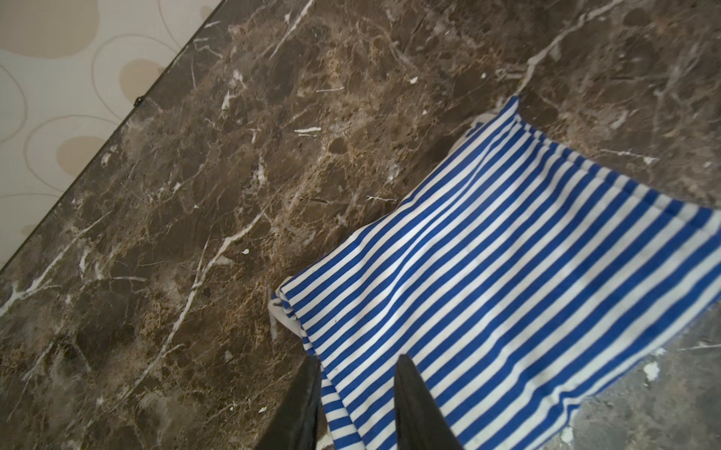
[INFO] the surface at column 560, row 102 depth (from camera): 7.6 inches
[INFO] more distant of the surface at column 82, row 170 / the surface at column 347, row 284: the surface at column 82, row 170
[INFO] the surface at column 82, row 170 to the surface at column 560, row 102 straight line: 20.2 inches
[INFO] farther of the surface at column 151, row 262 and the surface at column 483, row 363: the surface at column 151, row 262
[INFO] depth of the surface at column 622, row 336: 5.1 inches
